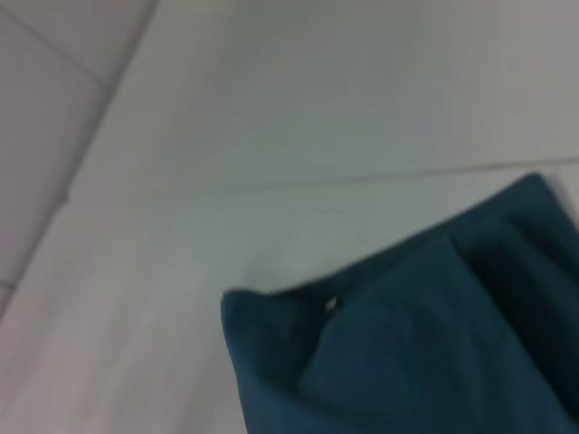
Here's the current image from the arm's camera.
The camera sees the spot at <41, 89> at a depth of 0.901 metres.
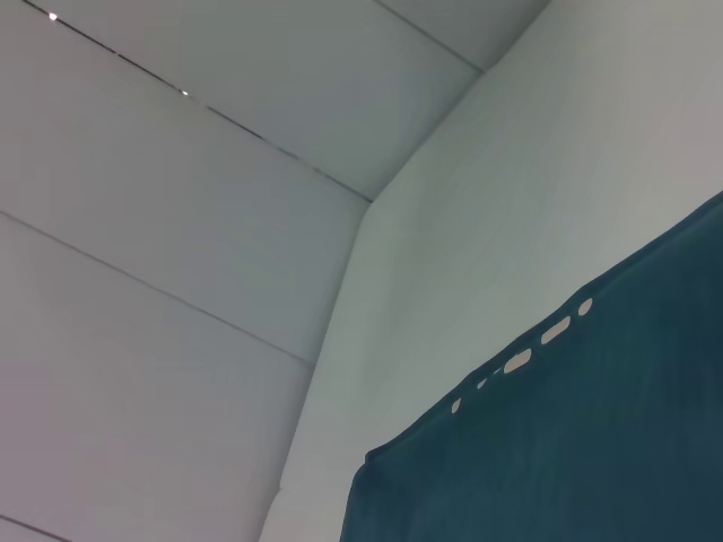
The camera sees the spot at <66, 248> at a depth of 1.065 metres.
